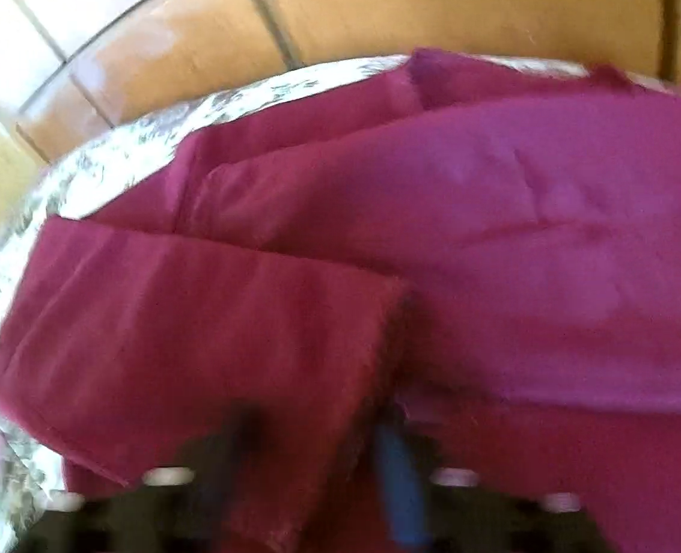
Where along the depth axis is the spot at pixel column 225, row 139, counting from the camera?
That's 19.8 centimetres.
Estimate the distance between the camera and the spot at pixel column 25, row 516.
12.3 centimetres from the camera.
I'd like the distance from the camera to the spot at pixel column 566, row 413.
Estimated at 9.3 centimetres.
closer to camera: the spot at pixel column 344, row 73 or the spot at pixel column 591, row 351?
The spot at pixel column 591, row 351 sits closer.
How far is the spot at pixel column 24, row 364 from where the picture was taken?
Somewhere near 13.4 centimetres.
